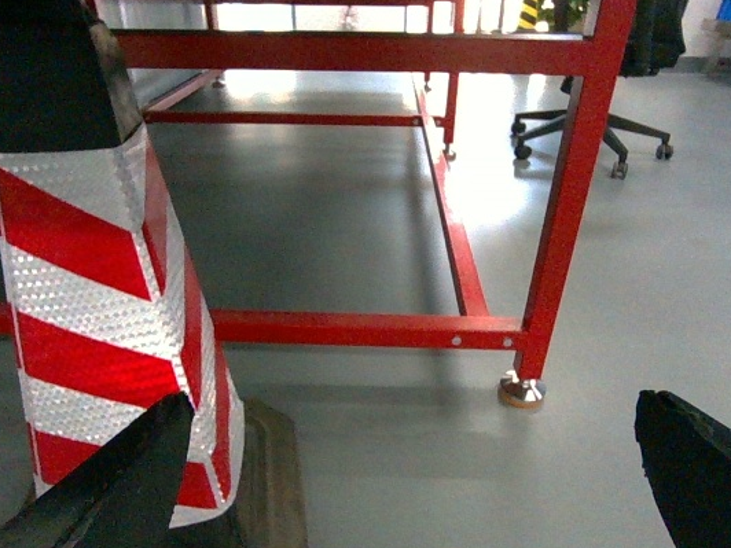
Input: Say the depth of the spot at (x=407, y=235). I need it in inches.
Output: 56.9 in.
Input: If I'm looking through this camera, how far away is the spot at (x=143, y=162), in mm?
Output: 490 mm.
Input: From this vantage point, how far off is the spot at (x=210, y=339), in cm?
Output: 63.3 cm.
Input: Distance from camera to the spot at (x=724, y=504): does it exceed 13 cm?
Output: No.
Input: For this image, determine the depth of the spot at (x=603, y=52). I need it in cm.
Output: 62.1 cm.
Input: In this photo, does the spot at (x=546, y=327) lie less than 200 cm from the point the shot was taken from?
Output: Yes.
